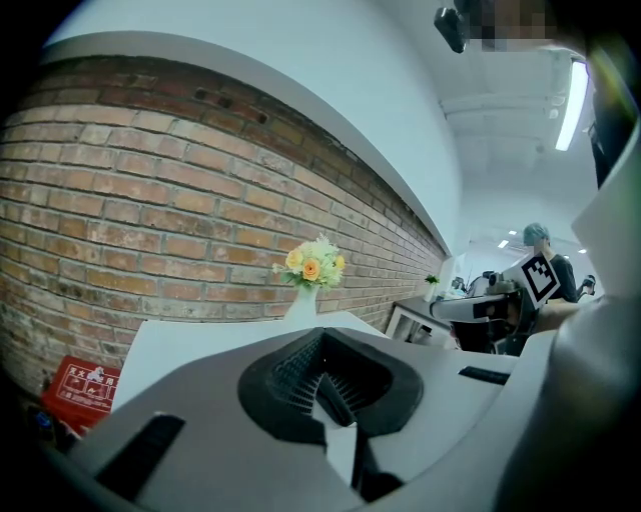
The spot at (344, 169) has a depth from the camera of 539 mm.
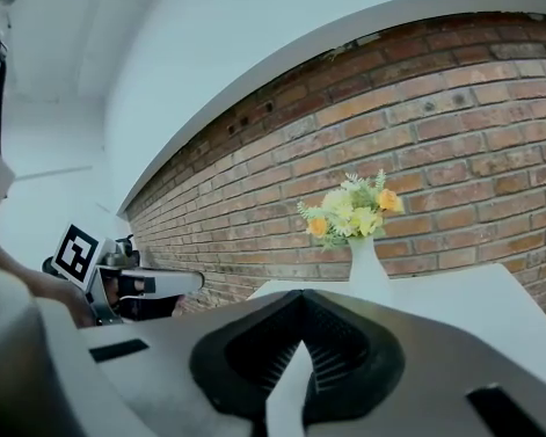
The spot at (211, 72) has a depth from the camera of 448 mm.
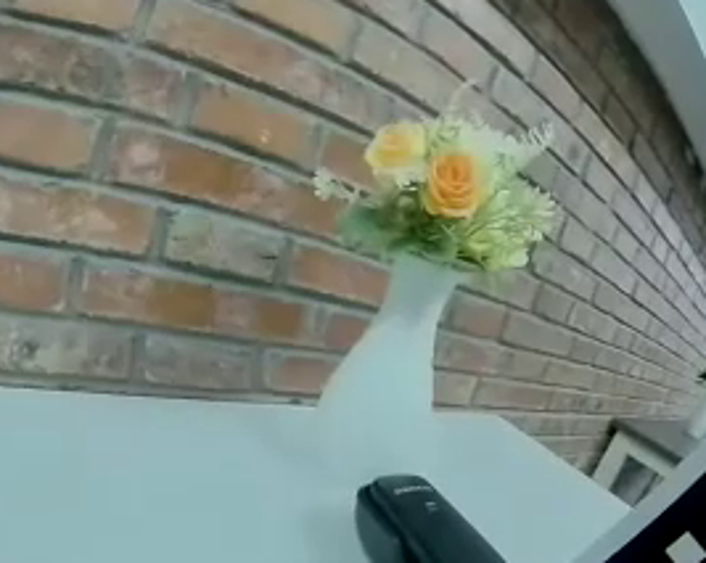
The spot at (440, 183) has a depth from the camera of 227 mm.
